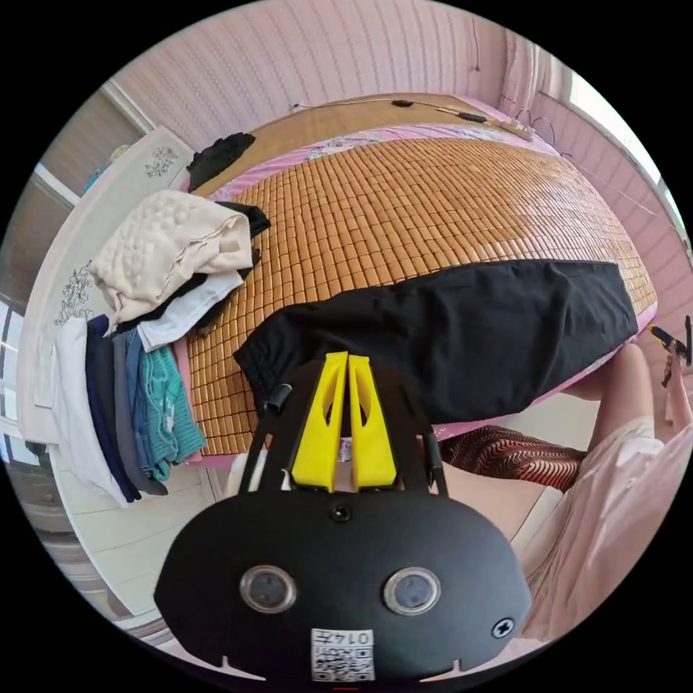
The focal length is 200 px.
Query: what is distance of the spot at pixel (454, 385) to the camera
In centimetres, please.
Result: I'd estimate 31.7 centimetres.
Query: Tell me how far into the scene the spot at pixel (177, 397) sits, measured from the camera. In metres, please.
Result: Close to 0.359 metres.
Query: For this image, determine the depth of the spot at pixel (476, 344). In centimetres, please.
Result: Roughly 32.1 centimetres from the viewpoint.
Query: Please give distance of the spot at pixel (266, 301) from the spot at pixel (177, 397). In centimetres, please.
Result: Approximately 30.9 centimetres.
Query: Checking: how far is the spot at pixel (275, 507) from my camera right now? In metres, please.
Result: I'd say 0.046 metres.
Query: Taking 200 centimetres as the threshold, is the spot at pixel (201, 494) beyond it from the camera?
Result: nope
